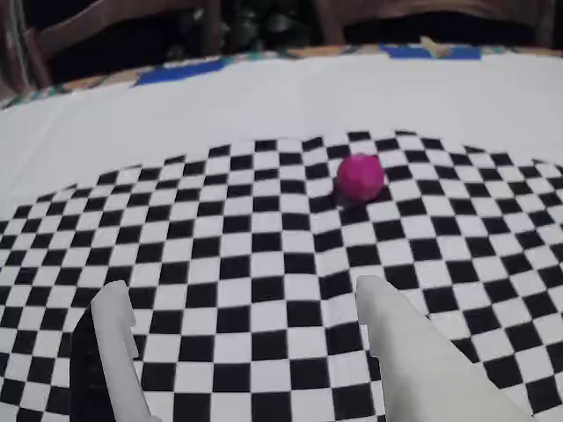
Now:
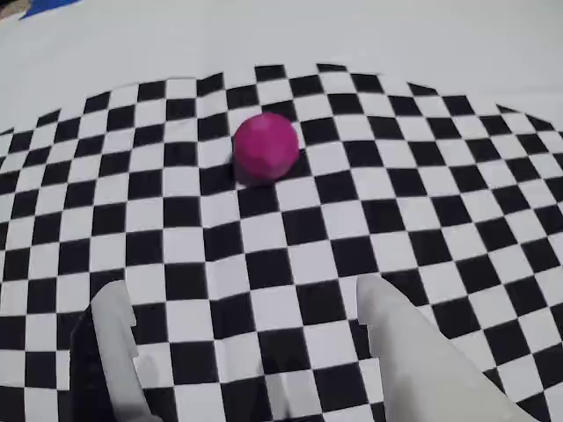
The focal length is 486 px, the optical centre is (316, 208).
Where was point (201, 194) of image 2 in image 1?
[310, 212]
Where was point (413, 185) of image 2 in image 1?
[467, 208]
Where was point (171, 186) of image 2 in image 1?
[287, 206]
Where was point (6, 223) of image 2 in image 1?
[140, 226]
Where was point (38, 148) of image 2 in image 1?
[167, 179]
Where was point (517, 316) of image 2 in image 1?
[547, 289]
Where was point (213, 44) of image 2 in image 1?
[312, 117]
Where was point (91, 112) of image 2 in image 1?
[214, 157]
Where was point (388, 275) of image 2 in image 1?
[450, 262]
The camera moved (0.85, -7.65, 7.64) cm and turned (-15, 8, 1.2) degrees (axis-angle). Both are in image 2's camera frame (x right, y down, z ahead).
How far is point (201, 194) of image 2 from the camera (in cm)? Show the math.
In image 1: (310, 212)
Lens distortion: small
Without the rotation = (310, 212) rotated by (15, -8, -1.2) degrees = (239, 82)
Parallax in y = 82 - 194 = -112 px
Pixels from centre = 82 - 208 = -126 px
Depth = (focal length · move down - pixels from centre · move ahead) / parallax = (486 · (-7.65) - (-126) · 7.64) / (-112) = (-3717.9 - (-962.64)) / (-112) = -2755.26 / (-112) = 24.6 cm
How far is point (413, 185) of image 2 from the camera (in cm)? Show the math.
In image 1: (467, 208)
Lens distortion: too large to triangulate
Depth ≈ 25.5 cm
